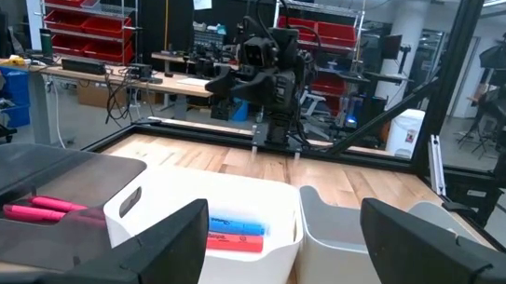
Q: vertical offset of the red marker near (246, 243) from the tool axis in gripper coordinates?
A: Down: 164mm
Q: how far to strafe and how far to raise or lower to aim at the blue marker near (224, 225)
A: Left: 60mm, down: 161mm
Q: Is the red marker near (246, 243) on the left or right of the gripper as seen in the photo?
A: Left
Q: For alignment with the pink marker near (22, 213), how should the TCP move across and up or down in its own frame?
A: Left: 310mm, down: 134mm
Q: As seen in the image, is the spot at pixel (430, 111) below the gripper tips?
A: No
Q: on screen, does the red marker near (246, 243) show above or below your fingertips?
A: Below
